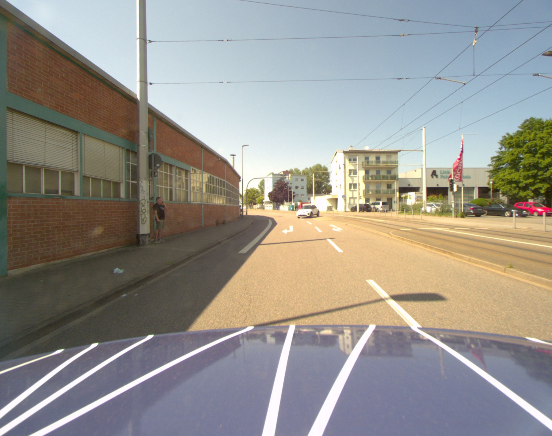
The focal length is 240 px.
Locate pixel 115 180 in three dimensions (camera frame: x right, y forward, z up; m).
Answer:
(-5.08, 7.91, 1.20)

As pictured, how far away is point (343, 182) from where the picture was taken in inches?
1785

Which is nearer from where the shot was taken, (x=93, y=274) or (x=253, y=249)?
(x=93, y=274)

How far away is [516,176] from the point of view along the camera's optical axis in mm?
26945

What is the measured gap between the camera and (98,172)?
728 cm

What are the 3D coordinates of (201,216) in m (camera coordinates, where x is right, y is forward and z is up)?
(-4.43, 14.82, 0.12)

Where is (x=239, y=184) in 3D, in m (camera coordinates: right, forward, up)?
(-4.32, 29.60, 4.17)

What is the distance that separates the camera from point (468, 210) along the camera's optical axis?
74.4 feet

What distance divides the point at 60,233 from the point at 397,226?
15.8 metres

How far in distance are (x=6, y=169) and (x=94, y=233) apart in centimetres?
252

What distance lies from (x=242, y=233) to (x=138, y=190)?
707 cm

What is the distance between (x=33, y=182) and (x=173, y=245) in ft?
15.1

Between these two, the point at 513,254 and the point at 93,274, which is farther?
the point at 513,254

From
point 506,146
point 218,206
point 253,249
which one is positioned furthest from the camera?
point 506,146

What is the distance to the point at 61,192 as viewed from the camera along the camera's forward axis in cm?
649

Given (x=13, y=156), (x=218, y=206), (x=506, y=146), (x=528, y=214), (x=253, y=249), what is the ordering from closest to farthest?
1. (x=13, y=156)
2. (x=253, y=249)
3. (x=218, y=206)
4. (x=528, y=214)
5. (x=506, y=146)

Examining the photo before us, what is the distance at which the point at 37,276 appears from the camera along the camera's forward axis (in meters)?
5.66

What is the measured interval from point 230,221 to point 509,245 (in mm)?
18862

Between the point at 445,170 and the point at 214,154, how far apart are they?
47.3 meters

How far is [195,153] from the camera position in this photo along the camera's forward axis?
1383 centimetres

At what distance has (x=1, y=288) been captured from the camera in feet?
16.1

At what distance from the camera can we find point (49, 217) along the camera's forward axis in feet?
19.4

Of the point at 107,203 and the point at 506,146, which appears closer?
the point at 107,203
